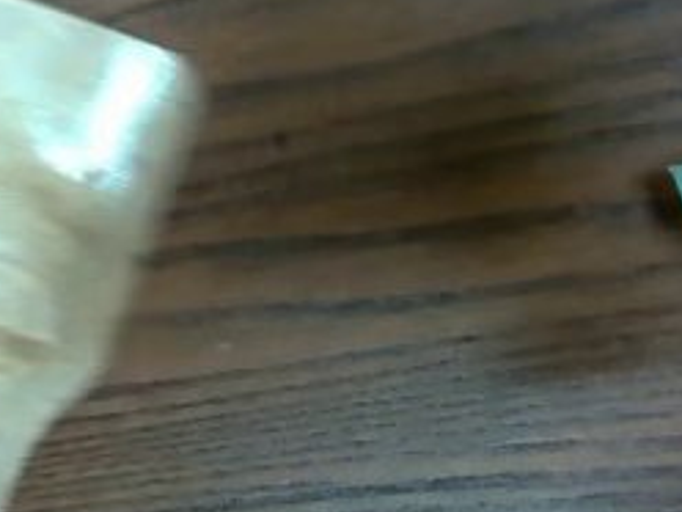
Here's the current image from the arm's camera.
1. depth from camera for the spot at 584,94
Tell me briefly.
Its depth is about 12.3 centimetres.
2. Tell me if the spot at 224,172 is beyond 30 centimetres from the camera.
No
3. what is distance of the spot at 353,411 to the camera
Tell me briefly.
Depth: 13.4 centimetres.
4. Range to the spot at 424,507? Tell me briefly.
Close to 13.7 centimetres.
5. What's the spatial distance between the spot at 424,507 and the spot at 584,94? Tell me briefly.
Just about 6.2 centimetres.
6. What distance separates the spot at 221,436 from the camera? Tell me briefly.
Roughly 13.6 centimetres.
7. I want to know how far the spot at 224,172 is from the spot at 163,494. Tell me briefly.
That's roughly 5.3 centimetres.
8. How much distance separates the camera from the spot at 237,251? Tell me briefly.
About 12.9 centimetres from the camera.
